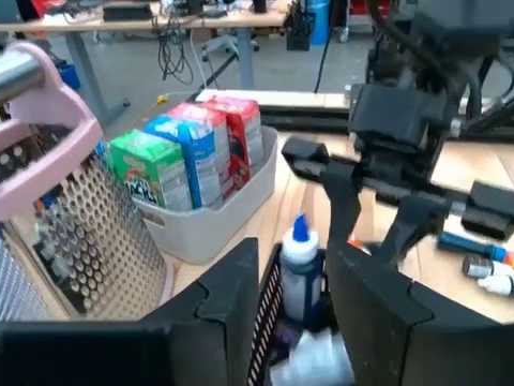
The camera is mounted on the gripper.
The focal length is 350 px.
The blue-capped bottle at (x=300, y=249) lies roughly 159 mm from the fingertips.
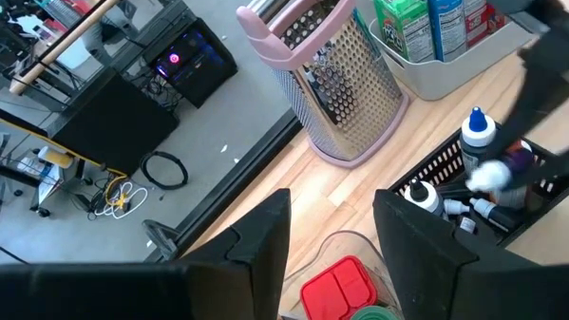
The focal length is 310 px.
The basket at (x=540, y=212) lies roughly 249 mm from the fingertips.
